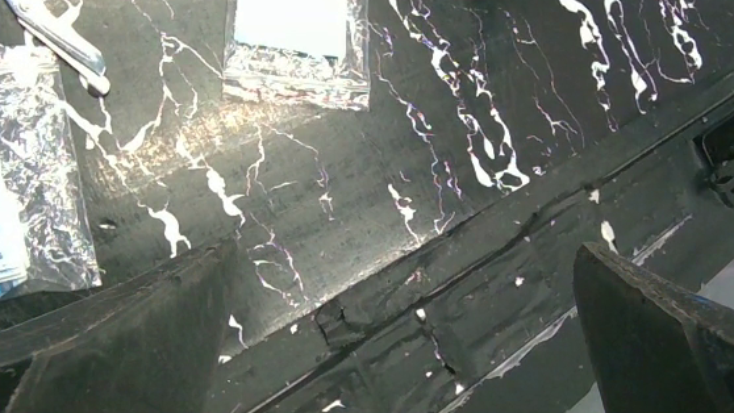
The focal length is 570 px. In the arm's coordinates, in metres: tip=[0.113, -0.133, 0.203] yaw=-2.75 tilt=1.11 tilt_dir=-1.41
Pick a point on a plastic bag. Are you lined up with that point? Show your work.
Plastic bag: pixel (296, 48)
Spot straight below the gripper: (260, 272)
Error right in the picture ≈ 0.014 m
Error up in the picture ≈ 0.137 m
Picture right, in the arm's axes = (cos(yaw), sin(yaw)) = (cos(-2.75), sin(-2.75)) = (-0.924, -0.382)
Picture up, in the arm's axes = (-sin(yaw), cos(yaw)) = (0.382, -0.924)
Move = error right · picture right + error up · picture up = 0.014 · (-0.924, -0.382) + 0.137 · (0.382, -0.924) = (0.039, -0.132) m
Target = tip + move = (0.113, -0.133) + (0.039, -0.132) = (0.152, -0.265) m
Distance to move = √(0.039² + (-0.132)²) = 0.138 m
Lined up (within 0.02 m)? 0.138 ≥ 0.02, so no
